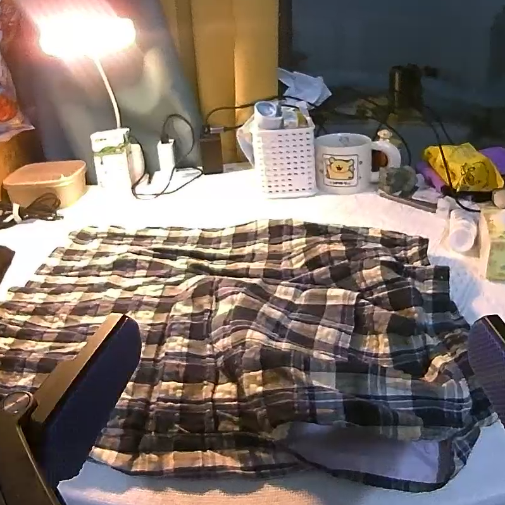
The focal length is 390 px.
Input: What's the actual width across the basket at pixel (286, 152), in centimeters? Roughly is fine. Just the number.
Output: 9
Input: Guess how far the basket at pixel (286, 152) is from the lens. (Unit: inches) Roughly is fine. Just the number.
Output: 24
